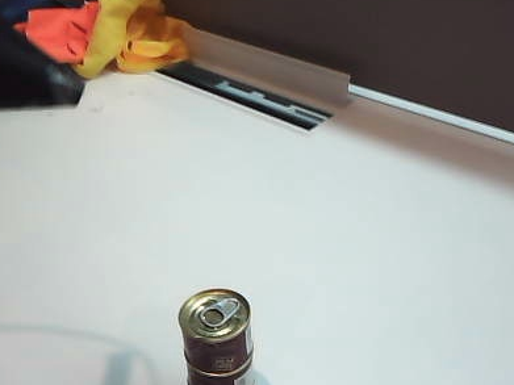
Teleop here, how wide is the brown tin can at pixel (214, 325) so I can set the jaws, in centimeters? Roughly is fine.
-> 5 cm
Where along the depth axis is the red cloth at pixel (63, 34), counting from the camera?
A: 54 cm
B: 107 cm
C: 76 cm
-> B
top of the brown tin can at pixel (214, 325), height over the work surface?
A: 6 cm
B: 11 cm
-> B
